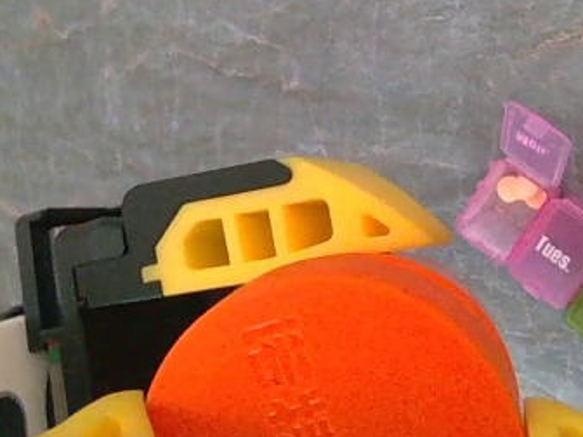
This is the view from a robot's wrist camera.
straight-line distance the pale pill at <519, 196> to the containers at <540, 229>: 17 mm
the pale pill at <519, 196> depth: 275 mm
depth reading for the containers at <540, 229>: 265 mm
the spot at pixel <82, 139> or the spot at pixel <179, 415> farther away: the spot at pixel <82, 139>
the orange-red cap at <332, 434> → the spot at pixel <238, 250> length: 74 mm
